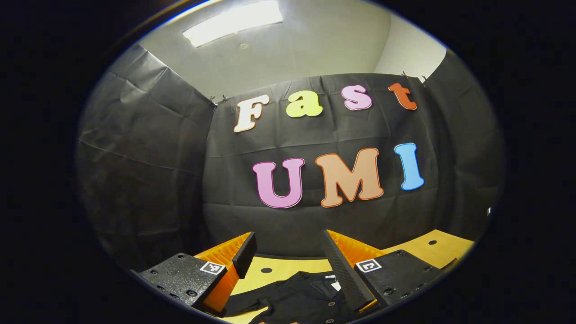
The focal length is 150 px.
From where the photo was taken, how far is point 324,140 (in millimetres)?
707

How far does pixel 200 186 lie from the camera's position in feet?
2.752

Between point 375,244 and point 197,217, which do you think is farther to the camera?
point 197,217

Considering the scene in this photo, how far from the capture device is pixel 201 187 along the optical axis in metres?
0.839

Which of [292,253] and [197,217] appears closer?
[292,253]

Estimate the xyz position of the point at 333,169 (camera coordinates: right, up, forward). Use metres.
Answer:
(0.217, -0.032, 0.653)

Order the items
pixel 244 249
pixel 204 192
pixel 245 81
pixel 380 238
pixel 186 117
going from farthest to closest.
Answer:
pixel 245 81
pixel 204 192
pixel 186 117
pixel 380 238
pixel 244 249

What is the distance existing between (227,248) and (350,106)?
2.804ft

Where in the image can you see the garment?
(301, 297)

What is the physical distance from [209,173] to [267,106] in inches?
25.98

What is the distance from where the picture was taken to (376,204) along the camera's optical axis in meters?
0.554

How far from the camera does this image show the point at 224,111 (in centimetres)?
102.7

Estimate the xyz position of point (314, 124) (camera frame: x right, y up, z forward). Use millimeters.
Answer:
(150, 245, 748)

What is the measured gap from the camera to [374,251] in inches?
3.05

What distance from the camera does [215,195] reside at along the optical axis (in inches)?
32.26

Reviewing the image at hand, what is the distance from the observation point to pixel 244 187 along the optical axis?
778mm

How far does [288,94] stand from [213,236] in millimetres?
1211

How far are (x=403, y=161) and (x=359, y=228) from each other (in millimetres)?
433
